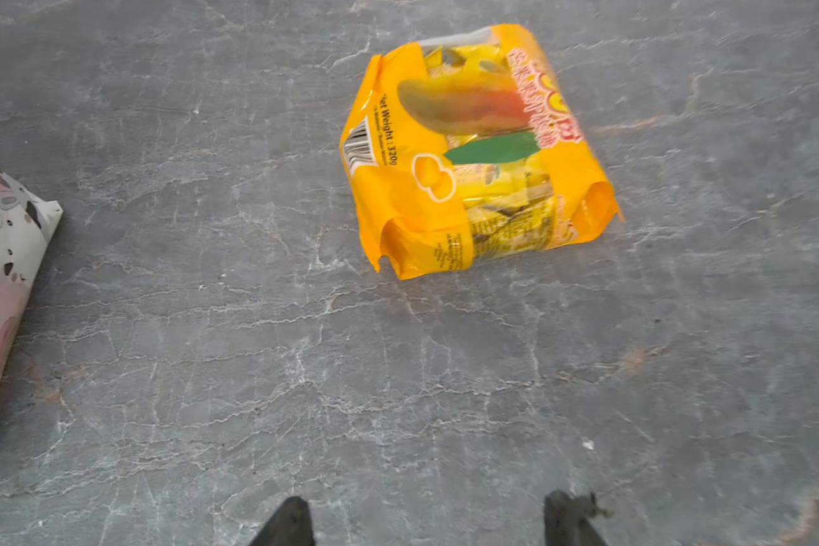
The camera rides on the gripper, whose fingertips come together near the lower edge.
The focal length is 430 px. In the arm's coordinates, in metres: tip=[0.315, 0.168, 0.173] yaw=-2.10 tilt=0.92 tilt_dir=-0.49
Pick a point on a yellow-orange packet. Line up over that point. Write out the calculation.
Yellow-orange packet: pixel (477, 151)
Going straight down, the gripper lands at: (433, 506)
Offset right in the image ≈ 0.030 m
Offset up in the image ≈ 0.178 m
Image right, in the arm's axes = (cos(yaw), sin(yaw)) = (cos(-2.10), sin(-2.10)) = (-0.505, -0.863)
Image up, in the arm's axes = (-sin(yaw), cos(yaw)) = (0.863, -0.505)
Move = offset right · image right + offset up · image up = 0.030 · (-0.505, -0.863) + 0.178 · (0.863, -0.505) = (0.138, -0.116) m
Goal = tip + move = (0.315, 0.168) + (0.138, -0.116) = (0.453, 0.052) m
Distance to move = √(0.138² + (-0.116)²) = 0.180 m
Already lined up (within 0.02 m)? 0.180 ≥ 0.02, so no
